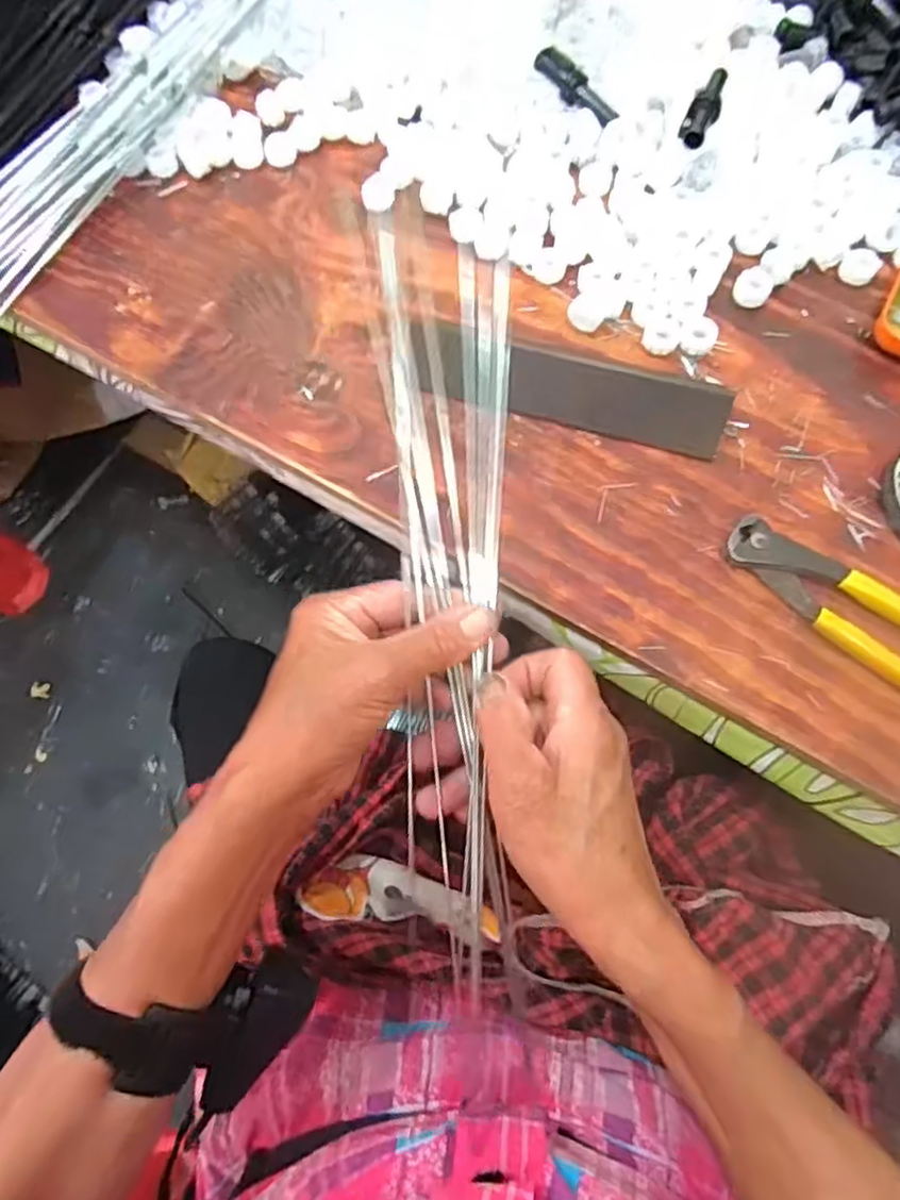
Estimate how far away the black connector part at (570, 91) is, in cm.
48.4
